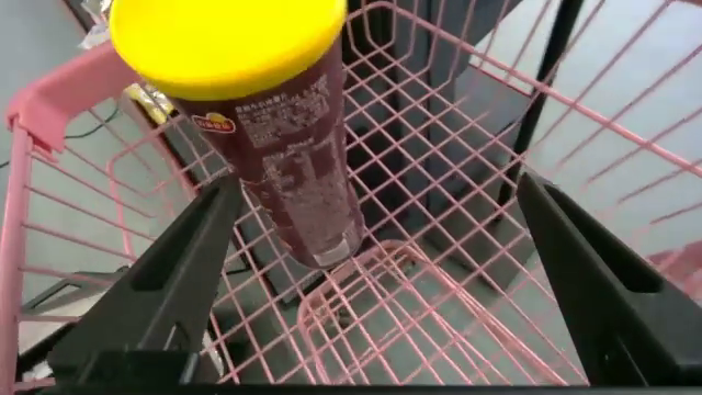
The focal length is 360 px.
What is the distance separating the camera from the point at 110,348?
0.061 metres

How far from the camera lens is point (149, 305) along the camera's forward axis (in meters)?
0.070

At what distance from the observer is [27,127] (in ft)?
0.711

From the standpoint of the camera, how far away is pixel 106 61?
0.242 meters

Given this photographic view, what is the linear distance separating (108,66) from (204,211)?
21.4 centimetres

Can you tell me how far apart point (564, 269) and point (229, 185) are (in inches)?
3.88

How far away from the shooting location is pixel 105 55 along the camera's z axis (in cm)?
23.8

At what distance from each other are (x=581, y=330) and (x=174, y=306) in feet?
0.305

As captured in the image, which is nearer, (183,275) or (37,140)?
(183,275)

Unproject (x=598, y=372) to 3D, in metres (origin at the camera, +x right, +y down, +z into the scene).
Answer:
(0.056, 0.040, 0.080)

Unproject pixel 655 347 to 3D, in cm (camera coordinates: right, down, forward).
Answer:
(5.4, 2.7, 6.3)

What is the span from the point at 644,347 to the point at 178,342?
91 mm

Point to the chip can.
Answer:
(274, 131)

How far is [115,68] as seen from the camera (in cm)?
24.8

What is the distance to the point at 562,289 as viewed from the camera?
3.69 inches

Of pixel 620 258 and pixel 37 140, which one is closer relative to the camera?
pixel 620 258

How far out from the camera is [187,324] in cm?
8.0
